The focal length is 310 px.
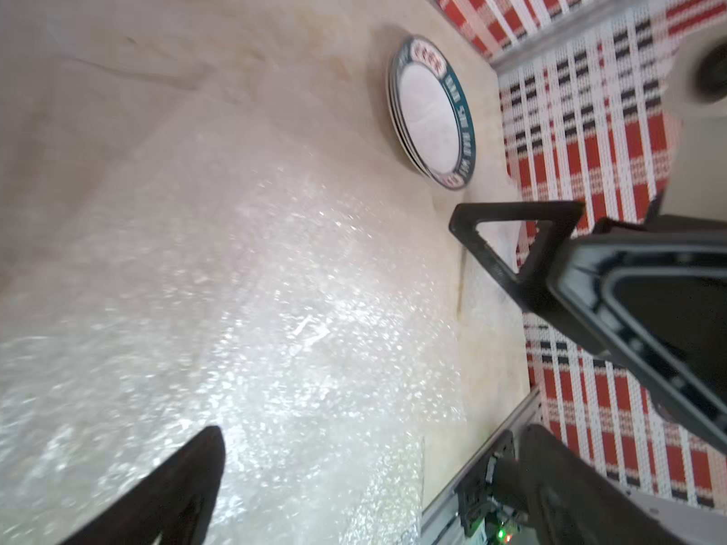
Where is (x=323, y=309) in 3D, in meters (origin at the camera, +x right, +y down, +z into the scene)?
(-0.038, 0.033, 0.298)

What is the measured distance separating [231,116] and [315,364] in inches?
8.40

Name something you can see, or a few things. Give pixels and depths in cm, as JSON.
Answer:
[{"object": "loose bubble wrap sheet", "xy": [236, 292], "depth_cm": 24.2}]

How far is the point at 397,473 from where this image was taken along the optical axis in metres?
0.347

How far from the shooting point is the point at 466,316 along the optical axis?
50.2 cm

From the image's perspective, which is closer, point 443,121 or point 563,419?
point 443,121

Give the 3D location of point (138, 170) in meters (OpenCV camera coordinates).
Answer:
(-0.150, -0.064, 0.207)

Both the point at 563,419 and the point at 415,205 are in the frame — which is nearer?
the point at 415,205

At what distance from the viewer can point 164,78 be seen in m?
0.224

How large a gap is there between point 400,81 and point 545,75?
515 millimetres

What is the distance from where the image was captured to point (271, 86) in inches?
11.25

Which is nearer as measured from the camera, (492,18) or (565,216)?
(565,216)

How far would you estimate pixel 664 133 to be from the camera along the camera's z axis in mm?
563

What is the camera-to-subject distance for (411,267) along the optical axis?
40.7cm

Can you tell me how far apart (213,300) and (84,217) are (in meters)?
0.087

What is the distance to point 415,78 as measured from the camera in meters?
0.438

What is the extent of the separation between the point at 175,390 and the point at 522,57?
0.906 metres

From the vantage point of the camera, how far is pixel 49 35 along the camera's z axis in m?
0.185
